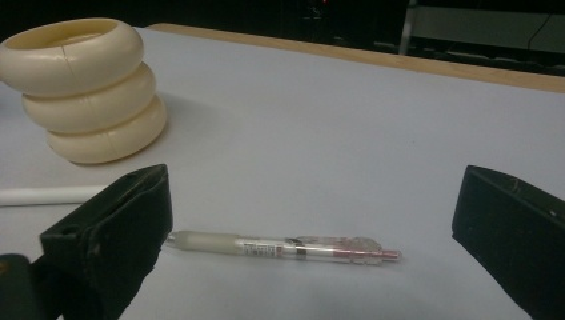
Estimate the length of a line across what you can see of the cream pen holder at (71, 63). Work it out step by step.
Actual size ≈ 12.7 cm
Edge pixels: (58, 22), (106, 160)
Size in the image = √((106 − 58)² + (160 − 22)²) = 146 px
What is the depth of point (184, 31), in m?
0.61
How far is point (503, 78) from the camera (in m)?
0.37
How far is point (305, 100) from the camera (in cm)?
31.9
